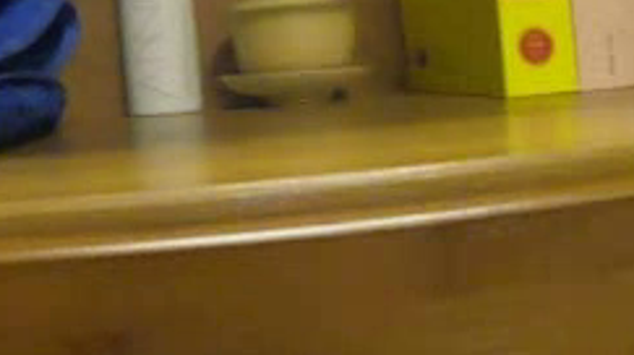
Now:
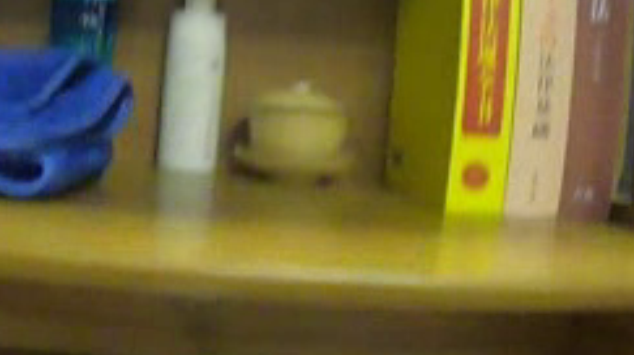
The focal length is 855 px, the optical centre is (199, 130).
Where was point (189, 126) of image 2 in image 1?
[159, 56]
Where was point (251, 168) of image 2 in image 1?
[247, 96]
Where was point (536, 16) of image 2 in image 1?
out of view
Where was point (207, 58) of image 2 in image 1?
out of view
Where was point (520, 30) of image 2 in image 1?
out of view
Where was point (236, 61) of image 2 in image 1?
out of view
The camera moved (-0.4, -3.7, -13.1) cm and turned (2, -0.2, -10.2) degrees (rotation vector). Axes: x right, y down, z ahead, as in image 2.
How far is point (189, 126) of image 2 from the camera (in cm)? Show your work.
Match in image 1: (159, 56)
Lens distortion: too large to triangulate
Depth ≈ 72.3 cm
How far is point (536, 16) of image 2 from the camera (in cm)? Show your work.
Match in image 1: out of view, so can't triangulate
Depth ≈ 56.3 cm
